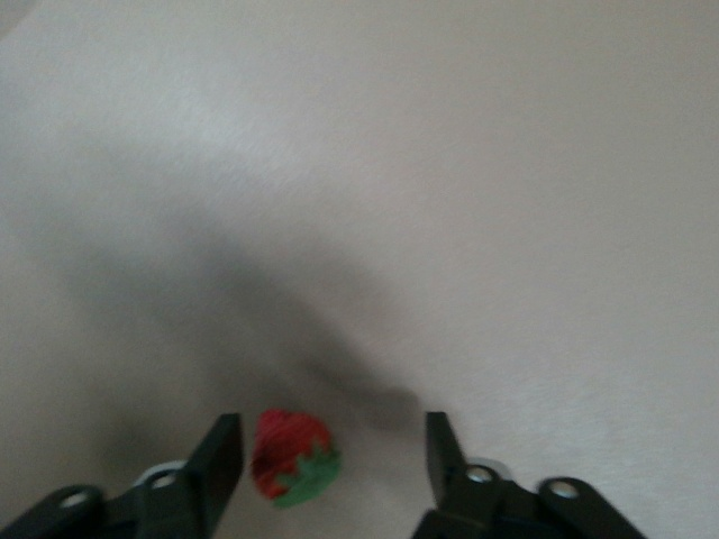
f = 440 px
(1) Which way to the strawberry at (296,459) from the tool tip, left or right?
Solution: left
